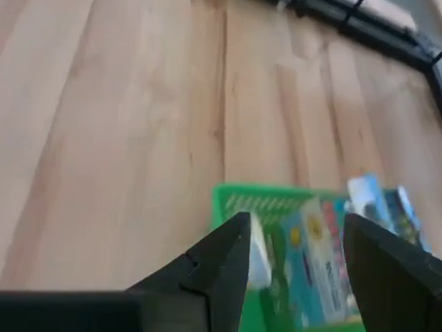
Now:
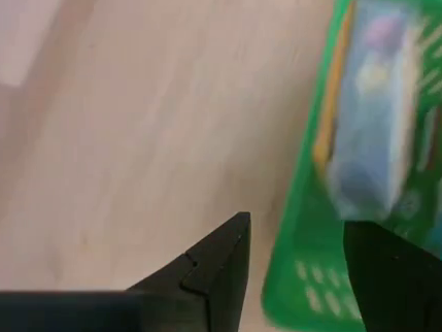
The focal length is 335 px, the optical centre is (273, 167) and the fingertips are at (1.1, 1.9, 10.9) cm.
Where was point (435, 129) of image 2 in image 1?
[272, 244]
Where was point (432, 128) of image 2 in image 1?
[271, 244]
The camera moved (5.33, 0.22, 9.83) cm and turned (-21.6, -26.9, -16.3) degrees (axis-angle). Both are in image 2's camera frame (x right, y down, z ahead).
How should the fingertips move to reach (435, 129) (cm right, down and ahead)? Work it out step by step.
Same point in image 1: (272, 244)
Lens distortion: small
Corrected for the turn = (272, 244) rotated by (21.6, 26.9, 16.3) degrees = (434, 137)
Disparity in y = 137 − 129 = 8 px, too small to triangulate
Depth by eye ≈ 12.7 cm
Right of the camera = (x − centre x) × depth / focal length = (435 − 273) × 12.7 / 335 = 6.1 cm
Down from the camera = (y − centre y) × depth / focal length = (129 − 167) × 12.7 / 335 = -1.4 cm
From the fingertips = (right, down, depth) − fingertips = (6.1, -1.4, 12.7) − (1.1, 1.9, 10.9) = (5.0, -3.3, 1.8) cm
Would closing now pinch that exact spot? no
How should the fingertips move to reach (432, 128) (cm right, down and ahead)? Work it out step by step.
Same point in image 1: (271, 244)
Lens distortion: small
Corrected for the turn = (271, 244) rotated by (21.6, 26.9, 16.3) degrees = (433, 137)
Disparity in y = 137 − 128 = 9 px, too small to triangulate
Depth by eye ≈ 12.9 cm
Right of the camera = (x − centre x) × depth / focal length = (432 − 273) × 12.9 / 335 = 6.1 cm
Down from the camera = (y − centre y) × depth / focal length = (128 − 167) × 12.9 / 335 = -1.5 cm
From the fingertips = (right, down, depth) − fingertips = (6.1, -1.5, 12.9) − (1.1, 1.9, 10.9) = (5.0, -3.4, 2.0) cm
Would closing now pinch that exact spot? no
